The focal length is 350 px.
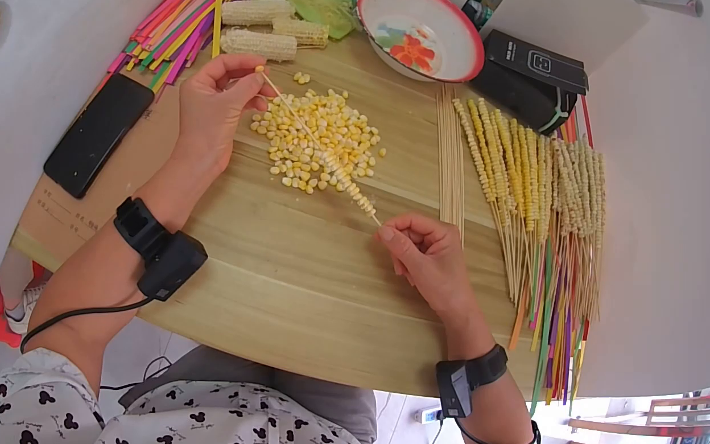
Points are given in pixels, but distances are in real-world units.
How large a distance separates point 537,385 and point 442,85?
18.87 inches

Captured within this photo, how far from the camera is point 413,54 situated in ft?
1.643

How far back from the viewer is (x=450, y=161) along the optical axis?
46.9 cm

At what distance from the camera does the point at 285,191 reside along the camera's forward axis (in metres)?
0.388

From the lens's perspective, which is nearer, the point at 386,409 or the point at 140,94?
the point at 140,94

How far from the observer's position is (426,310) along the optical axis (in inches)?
15.55

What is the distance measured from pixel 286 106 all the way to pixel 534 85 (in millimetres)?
400

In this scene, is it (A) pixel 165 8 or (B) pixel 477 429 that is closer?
(B) pixel 477 429

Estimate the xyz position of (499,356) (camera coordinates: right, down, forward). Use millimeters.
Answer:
(164, 153, 348)

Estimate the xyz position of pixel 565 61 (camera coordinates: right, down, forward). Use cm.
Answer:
(37.3, -25.8, 47.2)

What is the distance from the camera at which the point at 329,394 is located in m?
0.465

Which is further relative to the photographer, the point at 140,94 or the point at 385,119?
the point at 385,119

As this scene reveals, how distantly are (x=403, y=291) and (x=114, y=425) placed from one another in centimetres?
32.7

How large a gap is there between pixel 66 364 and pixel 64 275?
0.292 ft

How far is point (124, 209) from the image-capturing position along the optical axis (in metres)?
0.268

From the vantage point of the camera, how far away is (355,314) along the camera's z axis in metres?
0.367

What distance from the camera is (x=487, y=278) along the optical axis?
44.6cm

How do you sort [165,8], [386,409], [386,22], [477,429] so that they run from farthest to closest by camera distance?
[386,409] → [386,22] → [165,8] → [477,429]

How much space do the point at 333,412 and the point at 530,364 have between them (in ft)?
0.942

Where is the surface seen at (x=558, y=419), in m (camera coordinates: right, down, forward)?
(0.961, 0.936, 1.220)

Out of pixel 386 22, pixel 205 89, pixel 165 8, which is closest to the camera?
pixel 205 89

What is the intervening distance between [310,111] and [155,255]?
250mm

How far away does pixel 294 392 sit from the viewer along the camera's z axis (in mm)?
450
